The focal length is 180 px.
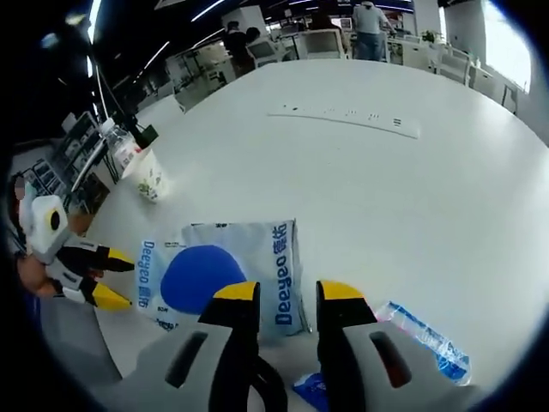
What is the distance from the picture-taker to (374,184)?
0.592 ft

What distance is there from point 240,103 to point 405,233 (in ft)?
1.566

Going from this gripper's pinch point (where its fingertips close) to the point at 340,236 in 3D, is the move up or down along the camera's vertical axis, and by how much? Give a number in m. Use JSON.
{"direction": "up", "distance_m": 0.023}

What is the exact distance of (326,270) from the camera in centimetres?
14.2

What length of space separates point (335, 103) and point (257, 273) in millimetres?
329

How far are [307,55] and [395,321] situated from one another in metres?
2.181

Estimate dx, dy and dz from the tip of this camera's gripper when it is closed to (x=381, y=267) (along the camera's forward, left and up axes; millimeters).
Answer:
(2, -72, -1)

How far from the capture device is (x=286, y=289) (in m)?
0.123

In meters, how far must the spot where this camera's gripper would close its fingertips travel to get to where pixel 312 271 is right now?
0.023

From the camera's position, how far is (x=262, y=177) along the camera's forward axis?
0.753ft

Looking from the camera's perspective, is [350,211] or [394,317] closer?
[394,317]

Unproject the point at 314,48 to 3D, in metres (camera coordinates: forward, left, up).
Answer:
(1.369, -0.333, 1.578)

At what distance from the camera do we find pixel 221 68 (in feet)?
10.439

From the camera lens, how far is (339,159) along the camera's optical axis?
0.709 feet

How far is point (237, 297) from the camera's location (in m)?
0.080

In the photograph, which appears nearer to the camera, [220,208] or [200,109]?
[220,208]

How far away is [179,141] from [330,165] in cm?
39.1

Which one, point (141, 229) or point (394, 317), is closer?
point (394, 317)

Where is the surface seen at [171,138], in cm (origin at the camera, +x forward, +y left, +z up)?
(44.0, 32.4, 18.2)

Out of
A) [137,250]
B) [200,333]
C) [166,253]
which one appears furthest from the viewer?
[137,250]

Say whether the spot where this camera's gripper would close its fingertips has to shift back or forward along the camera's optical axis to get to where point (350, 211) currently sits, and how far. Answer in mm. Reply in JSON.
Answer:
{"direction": "forward", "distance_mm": 42}

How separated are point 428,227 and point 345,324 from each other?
0.140m

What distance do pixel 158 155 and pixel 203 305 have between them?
429 millimetres

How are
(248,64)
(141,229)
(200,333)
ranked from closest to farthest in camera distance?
1. (200,333)
2. (141,229)
3. (248,64)

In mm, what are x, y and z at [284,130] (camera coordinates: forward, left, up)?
(285, -3, 115)

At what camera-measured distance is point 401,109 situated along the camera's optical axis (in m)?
0.260

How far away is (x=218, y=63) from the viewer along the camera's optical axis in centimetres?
310.1
